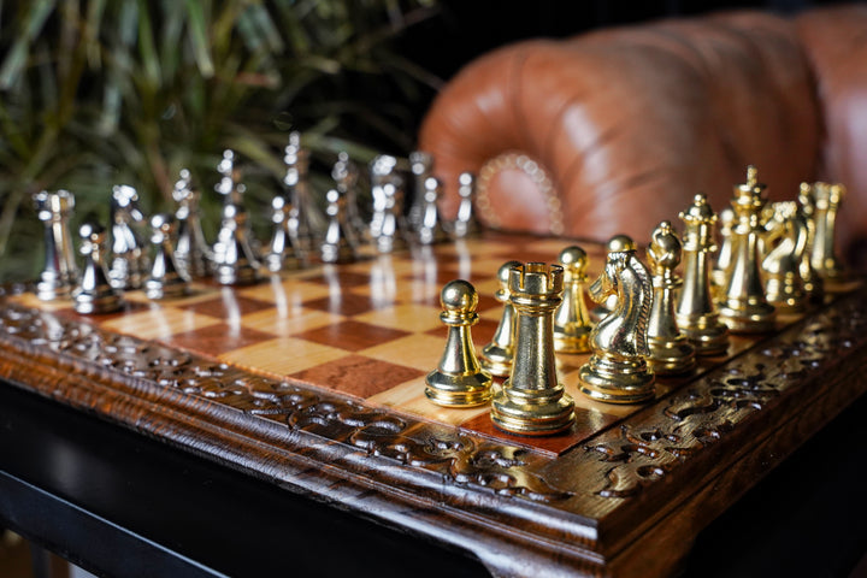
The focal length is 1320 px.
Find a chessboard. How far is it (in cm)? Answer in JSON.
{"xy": [364, 331], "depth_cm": 66.1}
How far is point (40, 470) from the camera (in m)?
0.567
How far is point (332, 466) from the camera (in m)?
0.514
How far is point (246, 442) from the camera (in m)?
0.540
